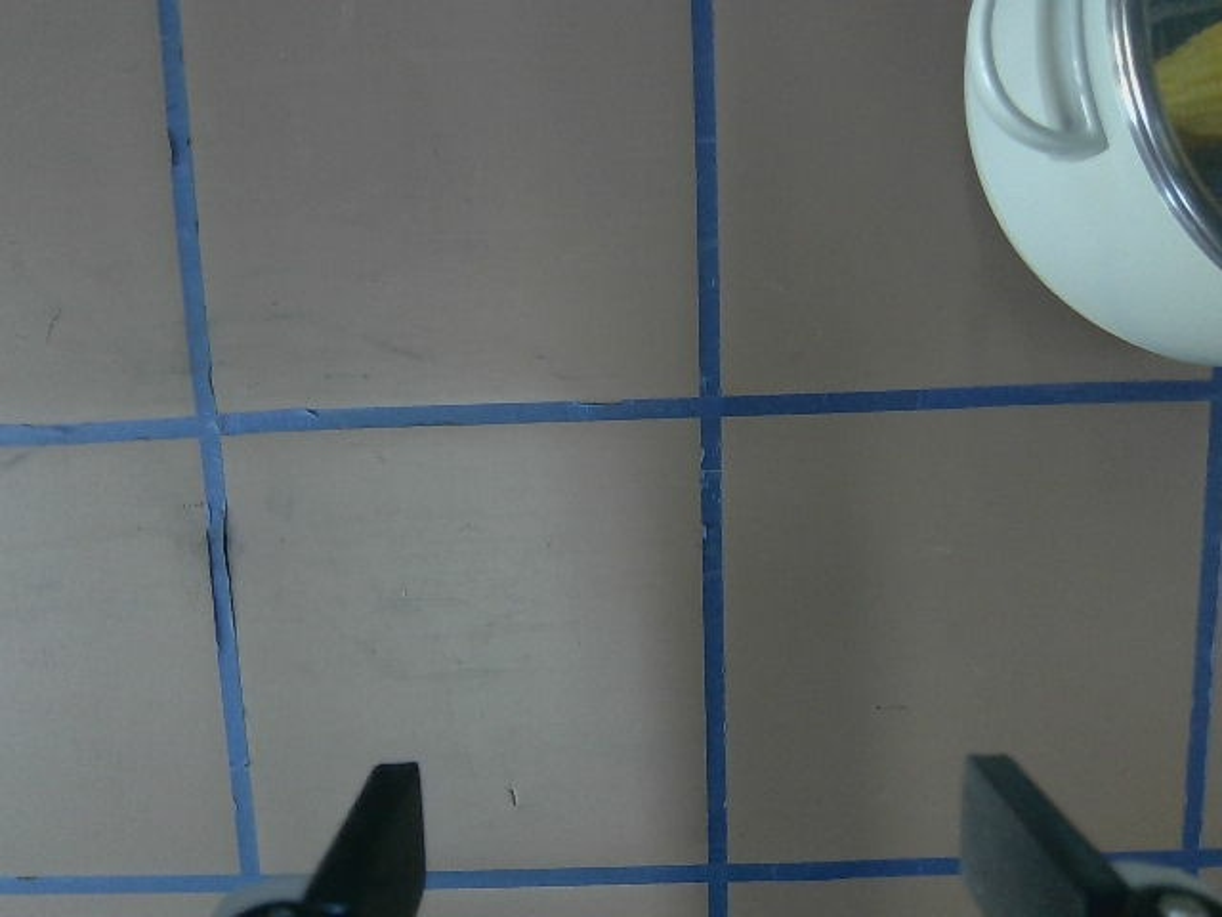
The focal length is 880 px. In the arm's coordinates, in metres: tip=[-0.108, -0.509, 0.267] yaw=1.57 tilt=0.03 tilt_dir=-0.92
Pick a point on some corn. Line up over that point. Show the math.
Corn: pixel (1190, 71)
Going straight down, the gripper lands at: (655, 511)
Offset right in the picture ~ 0.194 m
Offset up in the picture ~ 0.176 m
Picture right, in the arm's axes = (cos(yaw), sin(yaw)) = (cos(1.57), sin(1.57)) = (0.001, 1.000)
Picture up, in the arm's axes = (-sin(yaw), cos(yaw)) = (-1.000, 0.001)
Move = offset right * picture right + offset up * picture up = 0.194 * (0.001, 1.000) + 0.176 * (-1.000, 0.001) = (-0.176, 0.194) m
Target = tip + move = (-0.108, -0.509) + (-0.176, 0.194) = (-0.284, -0.315) m
Distance to move = sqrt((-0.176)**2 + 0.194**2) = 0.262 m
Lined up to begin with (within 0.02 m)? 0.262 >= 0.02, so no
